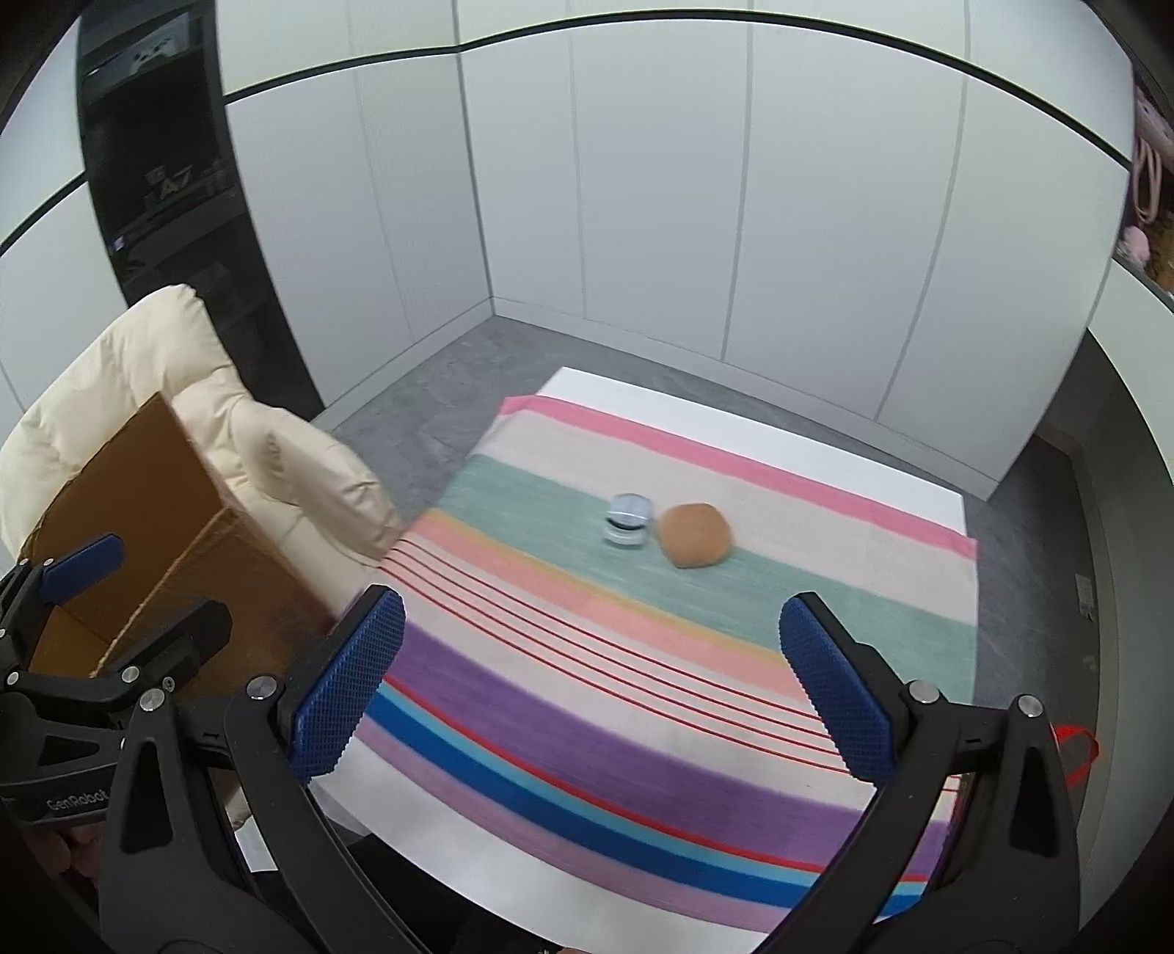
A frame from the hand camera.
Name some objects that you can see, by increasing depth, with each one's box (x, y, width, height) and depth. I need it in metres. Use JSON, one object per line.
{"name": "striped tablecloth", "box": [324, 395, 653, 559], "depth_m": 0.277}
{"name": "round brown object", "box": [656, 503, 76, 65], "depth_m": 0.385}

